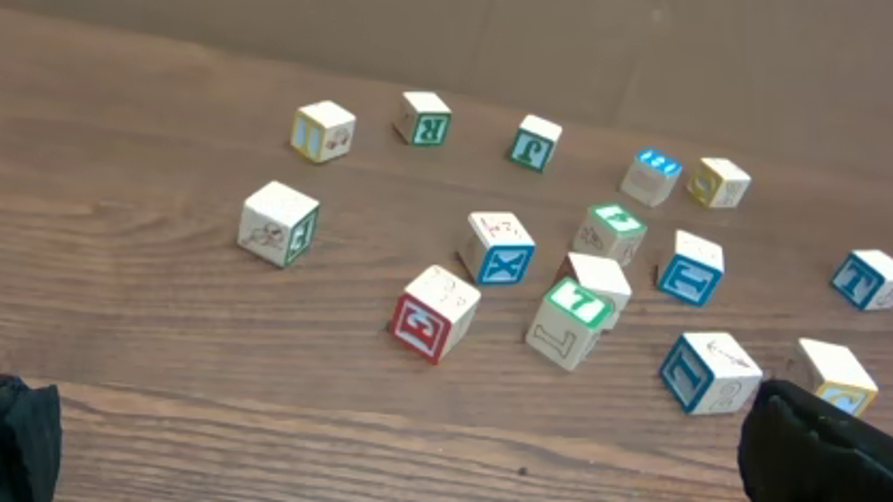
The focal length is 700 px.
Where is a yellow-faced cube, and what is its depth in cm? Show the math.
Position in the image: (718, 184)
Endpoints: (697, 169), (739, 198)
Size in the image = √((739 - 697)² + (198 - 169)²) = 51 px
Actual size ≈ 3.9 cm
Depth = focal length × actual size / size in the image = 700 × 3.9 / 51 = 53.5 cm
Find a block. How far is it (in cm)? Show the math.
Position in the image: (708, 372)
Endpoints: (678, 340), (738, 407)
Size in the image = √((738 - 678)² + (407 - 340)²) = 90 px
Actual size ≈ 4.3 cm
Depth = focal length × actual size / size in the image = 700 × 4.3 / 90 = 33.4 cm
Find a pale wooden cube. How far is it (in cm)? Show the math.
Position in the image: (323, 124)
Endpoints: (318, 162), (328, 101)
Size in the image = √((328 - 318)² + (162 - 101)²) = 62 px
Actual size ≈ 4.2 cm
Depth = focal length × actual size / size in the image = 700 × 4.2 / 62 = 47.4 cm
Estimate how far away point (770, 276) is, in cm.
48.6
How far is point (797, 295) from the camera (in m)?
0.47
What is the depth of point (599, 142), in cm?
61.7
